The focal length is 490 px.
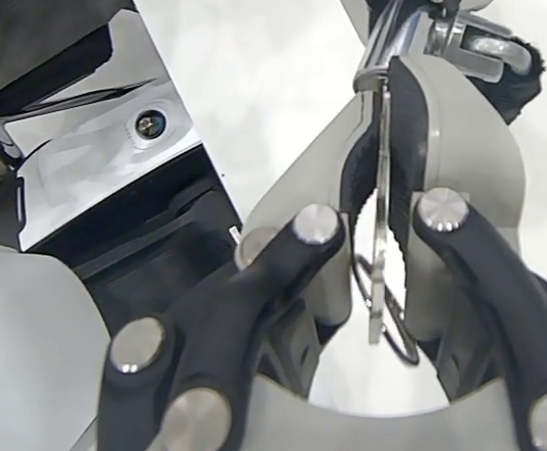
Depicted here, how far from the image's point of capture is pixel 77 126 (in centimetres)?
86.5

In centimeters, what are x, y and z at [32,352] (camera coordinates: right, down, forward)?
(-17.3, 8.8, 43.4)

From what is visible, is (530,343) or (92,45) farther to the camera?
(92,45)

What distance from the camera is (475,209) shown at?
83 mm

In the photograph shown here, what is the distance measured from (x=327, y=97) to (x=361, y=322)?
0.198 metres

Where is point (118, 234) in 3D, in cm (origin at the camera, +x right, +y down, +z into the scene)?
(-25.4, 0.8, 91.6)

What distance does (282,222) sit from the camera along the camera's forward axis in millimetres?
98

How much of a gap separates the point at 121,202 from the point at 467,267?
2.716ft

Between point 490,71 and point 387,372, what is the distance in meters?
0.364

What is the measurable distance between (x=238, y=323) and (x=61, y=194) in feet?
2.815

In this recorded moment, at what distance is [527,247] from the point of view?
38.6cm

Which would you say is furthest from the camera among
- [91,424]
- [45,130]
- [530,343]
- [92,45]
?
[45,130]

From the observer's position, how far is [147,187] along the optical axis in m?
0.841

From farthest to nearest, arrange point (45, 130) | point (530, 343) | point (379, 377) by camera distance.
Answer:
point (45, 130), point (379, 377), point (530, 343)

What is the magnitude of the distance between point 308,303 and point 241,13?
400mm

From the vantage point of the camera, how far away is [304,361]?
0.306ft

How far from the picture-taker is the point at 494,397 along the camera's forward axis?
0.066 metres

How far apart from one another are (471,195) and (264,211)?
4.1 centimetres

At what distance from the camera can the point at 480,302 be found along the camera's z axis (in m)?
0.074

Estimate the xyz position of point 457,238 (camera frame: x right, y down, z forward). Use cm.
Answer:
(2.9, 0.3, 8.0)

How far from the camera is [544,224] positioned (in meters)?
0.377

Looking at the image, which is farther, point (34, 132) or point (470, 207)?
point (34, 132)

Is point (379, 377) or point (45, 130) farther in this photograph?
point (45, 130)
